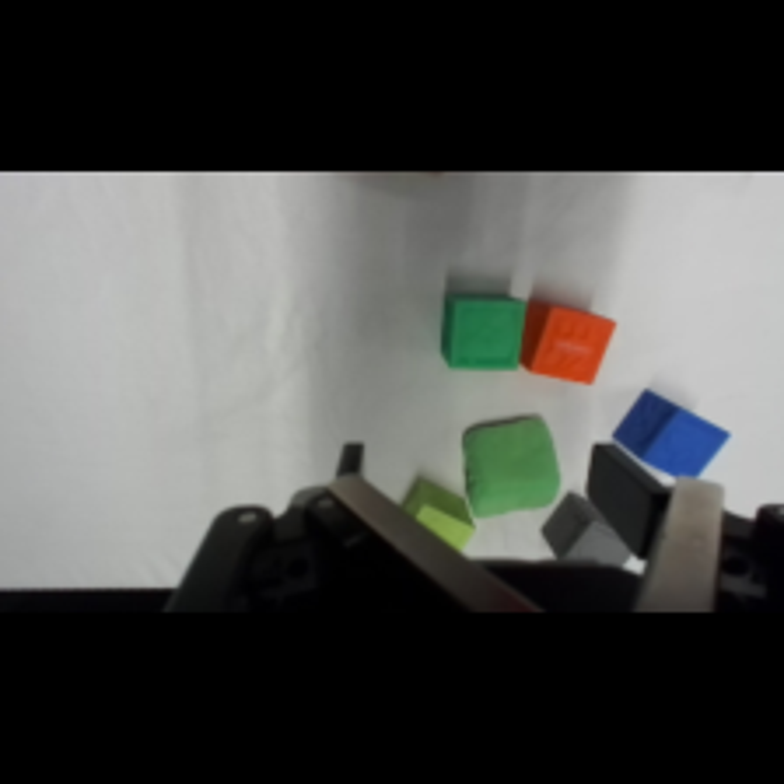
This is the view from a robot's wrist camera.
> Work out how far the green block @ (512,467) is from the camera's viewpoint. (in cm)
38 cm.
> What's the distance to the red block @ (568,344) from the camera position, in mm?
Close to 332 mm.
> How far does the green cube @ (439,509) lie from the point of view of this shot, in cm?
The camera is 38 cm from the green cube @ (439,509).
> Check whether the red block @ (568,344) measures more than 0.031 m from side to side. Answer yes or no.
Yes.
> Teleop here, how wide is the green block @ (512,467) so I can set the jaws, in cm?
8 cm wide.
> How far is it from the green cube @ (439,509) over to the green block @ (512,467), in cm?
The distance is about 8 cm.
